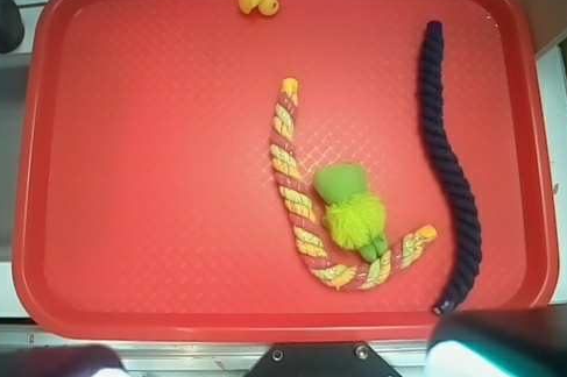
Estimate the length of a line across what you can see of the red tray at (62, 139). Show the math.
Actual span ≈ 41.0 cm
Edges: (21, 153), (546, 153)
Span in the image = 546 - 21 = 525 px
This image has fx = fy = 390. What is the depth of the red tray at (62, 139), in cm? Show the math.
Distance from the camera = focal length × actual span / span in the image = 390 × 41.0 / 525 = 30.5 cm
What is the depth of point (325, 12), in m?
0.313
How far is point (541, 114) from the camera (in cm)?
29.3
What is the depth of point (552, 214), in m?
0.285
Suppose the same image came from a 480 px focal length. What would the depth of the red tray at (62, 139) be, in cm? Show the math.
Distance from the camera = focal length × actual span / span in the image = 480 × 41.0 / 525 = 37.5 cm
